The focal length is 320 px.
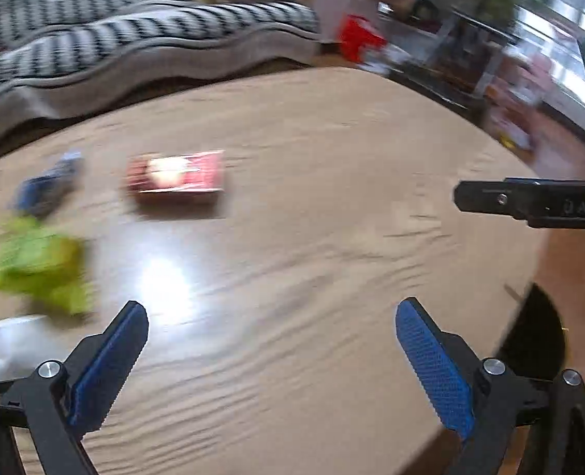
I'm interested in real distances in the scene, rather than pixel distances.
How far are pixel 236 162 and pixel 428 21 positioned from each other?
2.752 m

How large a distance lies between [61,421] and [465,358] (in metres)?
0.105

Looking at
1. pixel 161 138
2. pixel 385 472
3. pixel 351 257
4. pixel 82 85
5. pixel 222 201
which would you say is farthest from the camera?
pixel 82 85

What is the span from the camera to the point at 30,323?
183 millimetres

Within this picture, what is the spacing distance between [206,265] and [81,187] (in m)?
0.183

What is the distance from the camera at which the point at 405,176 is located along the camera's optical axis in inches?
14.23

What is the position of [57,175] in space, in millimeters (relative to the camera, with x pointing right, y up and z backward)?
(-244, 61, -260)

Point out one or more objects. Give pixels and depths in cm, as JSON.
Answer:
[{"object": "sofa", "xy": [101, 13], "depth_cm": 84.4}]

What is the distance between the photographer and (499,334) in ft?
0.750

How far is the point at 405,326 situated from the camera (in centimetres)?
11.4

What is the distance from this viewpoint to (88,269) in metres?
0.226

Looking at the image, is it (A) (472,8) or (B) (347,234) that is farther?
(A) (472,8)

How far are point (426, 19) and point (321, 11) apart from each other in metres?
1.056

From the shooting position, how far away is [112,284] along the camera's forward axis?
22.2cm

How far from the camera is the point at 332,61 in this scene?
6.519 ft

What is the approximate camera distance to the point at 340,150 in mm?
380

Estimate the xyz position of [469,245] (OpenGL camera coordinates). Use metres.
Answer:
(0.186, -0.011, -0.296)

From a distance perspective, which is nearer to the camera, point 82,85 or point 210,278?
point 210,278
